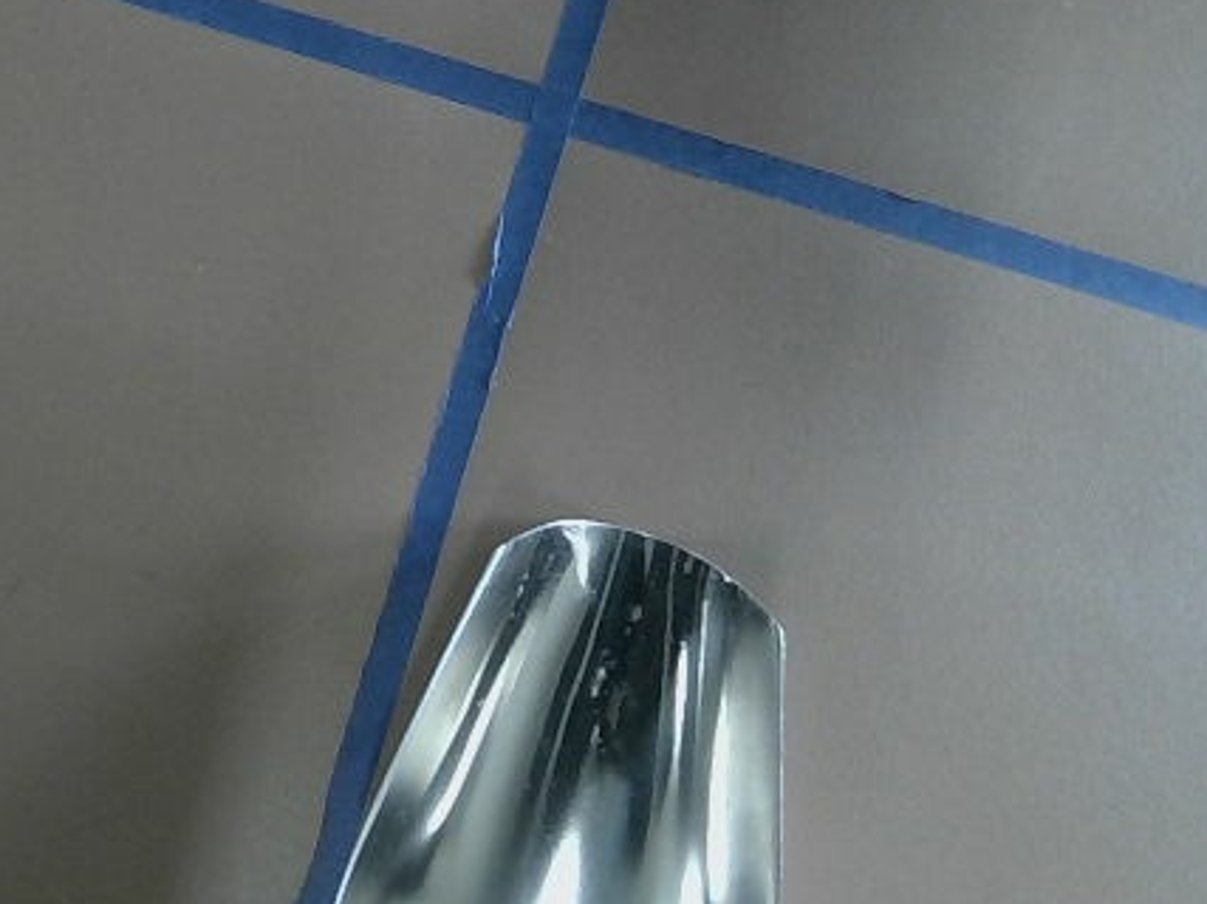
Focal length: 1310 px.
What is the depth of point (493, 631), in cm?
31.1
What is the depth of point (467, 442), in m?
0.32
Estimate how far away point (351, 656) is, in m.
0.32
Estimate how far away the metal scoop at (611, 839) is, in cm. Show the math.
True size ≈ 9.9 cm
Edges: (360, 839), (781, 839)
Size in pixels = 781 - 360 = 421 px
Depth = focal length · true size / size in pixels = 1310 · 9.9 / 421 = 30.8 cm
